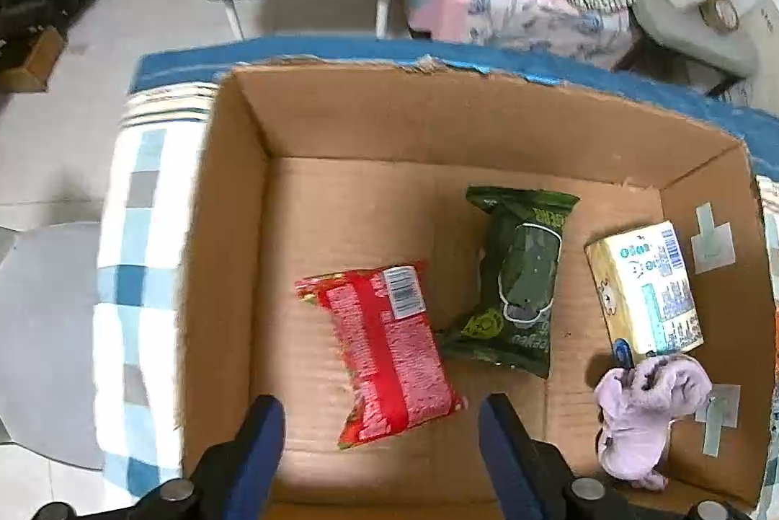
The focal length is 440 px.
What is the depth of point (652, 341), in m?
0.24
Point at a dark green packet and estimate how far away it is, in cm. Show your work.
Pixel: (509, 328)
Edge pixels: (492, 363), (521, 190)
Size in pixels = √((521 - 492)² + (363 - 190)²) = 175 px
Physical size ≈ 10.8 cm
Depth = focal length × physical size / size in pixels = 440 × 10.8 / 175 = 27.2 cm
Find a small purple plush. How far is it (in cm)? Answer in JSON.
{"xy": [640, 402], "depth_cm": 22.5}
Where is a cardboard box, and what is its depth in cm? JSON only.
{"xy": [328, 165], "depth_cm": 29.7}
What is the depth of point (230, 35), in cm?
110.6
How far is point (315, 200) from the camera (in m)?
0.29
